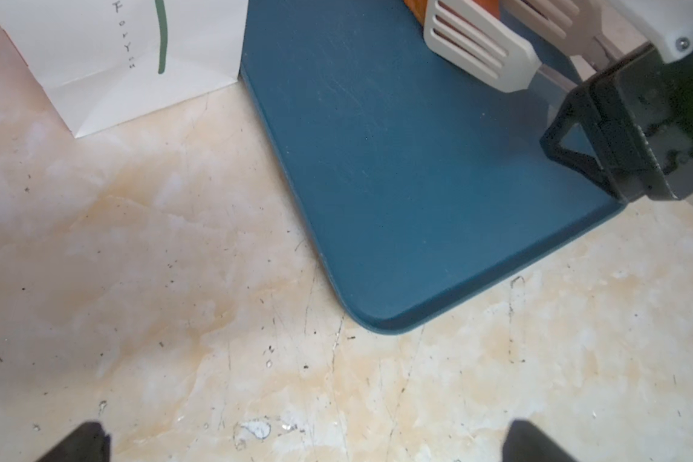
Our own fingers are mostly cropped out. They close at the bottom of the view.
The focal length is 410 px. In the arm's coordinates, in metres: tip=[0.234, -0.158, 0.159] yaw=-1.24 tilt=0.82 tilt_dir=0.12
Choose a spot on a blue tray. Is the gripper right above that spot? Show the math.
Blue tray: at (407, 157)
Where the gripper would land: (243, 398)
Error right in the picture: about 0.109 m
Error up in the picture: about 0.149 m
Picture right, in the arm's axes = (cos(yaw), sin(yaw)) = (cos(-1.24), sin(-1.24)) = (0.325, -0.946)
Picture up, in the arm's axes = (-sin(yaw), cos(yaw)) = (0.946, 0.325)
Move = error right * picture right + error up * picture up = 0.109 * (0.325, -0.946) + 0.149 * (0.946, 0.325) = (0.176, -0.055) m
Target = tip + move = (0.234, -0.158) + (0.176, -0.055) = (0.410, -0.213) m
Length of the move = sqrt(0.176^2 + (-0.055)^2) = 0.184 m
Lined up (within 0.02 m)? 0.184 >= 0.02, so no
